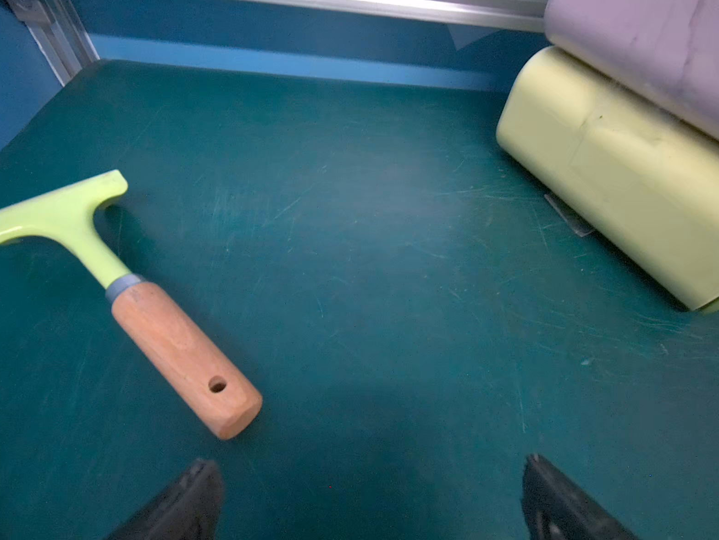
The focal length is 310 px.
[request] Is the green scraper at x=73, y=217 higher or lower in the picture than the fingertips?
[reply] In the picture, the green scraper at x=73, y=217 appears higher than the fingertips.
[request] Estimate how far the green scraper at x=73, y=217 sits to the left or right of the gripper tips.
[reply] About 6.4 inches to the left.
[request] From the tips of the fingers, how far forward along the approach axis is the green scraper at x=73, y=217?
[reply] Around 4.0 inches forward.
